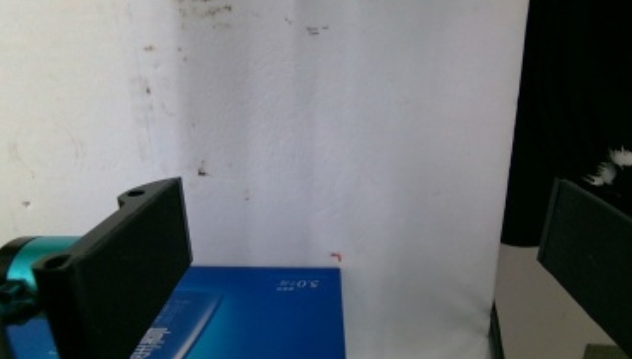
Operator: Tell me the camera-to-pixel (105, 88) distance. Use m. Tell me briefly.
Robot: That's 0.295 metres.
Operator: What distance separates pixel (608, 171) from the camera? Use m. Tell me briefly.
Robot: I'd say 0.337 metres.
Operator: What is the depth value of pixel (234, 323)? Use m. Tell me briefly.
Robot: It's 0.255 metres away.
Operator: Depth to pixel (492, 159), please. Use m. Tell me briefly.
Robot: Roughly 0.304 metres from the viewpoint.
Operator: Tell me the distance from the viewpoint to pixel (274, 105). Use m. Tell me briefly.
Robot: About 0.296 metres.
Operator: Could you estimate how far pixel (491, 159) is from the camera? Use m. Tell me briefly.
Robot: Roughly 0.304 metres from the viewpoint.
